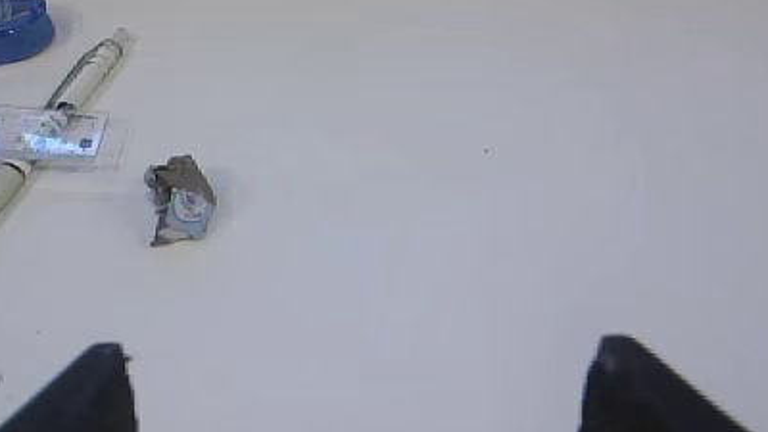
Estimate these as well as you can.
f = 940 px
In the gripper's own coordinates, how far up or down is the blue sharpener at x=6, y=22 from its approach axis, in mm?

Down by 50 mm.

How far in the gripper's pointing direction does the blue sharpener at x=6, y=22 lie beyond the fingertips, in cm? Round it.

~35 cm.

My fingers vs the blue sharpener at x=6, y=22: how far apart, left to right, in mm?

Left by 159 mm.

